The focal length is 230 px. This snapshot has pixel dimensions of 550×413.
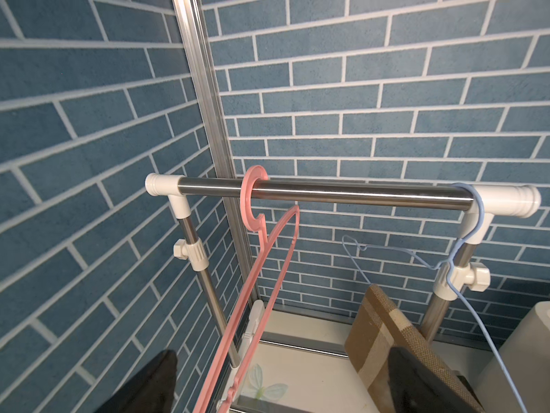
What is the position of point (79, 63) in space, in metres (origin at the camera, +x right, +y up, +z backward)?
(-0.221, 0.151, -0.281)

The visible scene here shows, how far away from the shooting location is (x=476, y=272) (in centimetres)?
26.2

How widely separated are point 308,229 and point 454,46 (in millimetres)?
411

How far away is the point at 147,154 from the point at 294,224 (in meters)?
0.357

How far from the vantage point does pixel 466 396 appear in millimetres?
252

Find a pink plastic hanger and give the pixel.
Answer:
[263,253]

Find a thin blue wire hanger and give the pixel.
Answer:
(481, 211)

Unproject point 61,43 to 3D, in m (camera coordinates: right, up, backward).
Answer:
(-0.225, 0.161, -0.263)

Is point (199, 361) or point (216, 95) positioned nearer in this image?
point (216, 95)

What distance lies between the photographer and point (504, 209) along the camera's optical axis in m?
0.214

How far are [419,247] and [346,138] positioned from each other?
29.8 cm

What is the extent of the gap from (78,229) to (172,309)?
21.8 centimetres

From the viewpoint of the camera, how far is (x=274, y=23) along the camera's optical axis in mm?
398

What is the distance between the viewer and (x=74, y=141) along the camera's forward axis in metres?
0.271

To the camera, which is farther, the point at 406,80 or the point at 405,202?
the point at 406,80

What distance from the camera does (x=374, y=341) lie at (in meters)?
0.372

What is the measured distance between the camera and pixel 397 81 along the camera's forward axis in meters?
0.382

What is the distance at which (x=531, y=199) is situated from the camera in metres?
0.208

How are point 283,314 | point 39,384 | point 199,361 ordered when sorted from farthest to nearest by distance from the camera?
point 283,314
point 199,361
point 39,384
